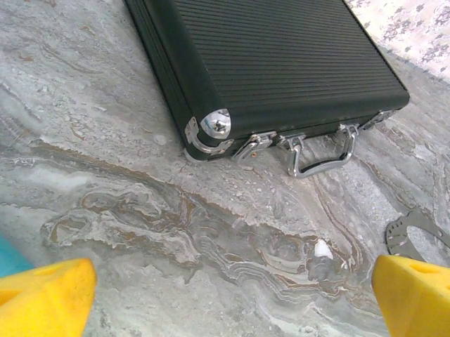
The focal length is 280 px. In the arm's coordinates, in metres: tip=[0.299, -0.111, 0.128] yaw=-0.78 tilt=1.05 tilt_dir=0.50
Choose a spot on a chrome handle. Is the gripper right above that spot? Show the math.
Chrome handle: pixel (320, 160)
Where the gripper would land: (155, 300)
Error right in the image ≈ 0.164 m
Error up in the image ≈ 0.151 m
Image right, in the arm's axes = (cos(yaw), sin(yaw)) = (cos(-0.78), sin(-0.78)) = (0.711, -0.703)
Image up, in the arm's axes = (-sin(yaw), cos(yaw)) = (0.703, 0.711)
Move = error right * image right + error up * image up = 0.164 * (0.711, -0.703) + 0.151 * (0.703, 0.711) = (0.223, -0.008) m
Goal = tip + move = (0.299, -0.111) + (0.223, -0.008) = (0.522, -0.119) m
Length of the move = sqrt(0.223^2 + (-0.008)^2) = 0.223 m
Lined up (within 0.02 m)? 0.223 >= 0.02, so no
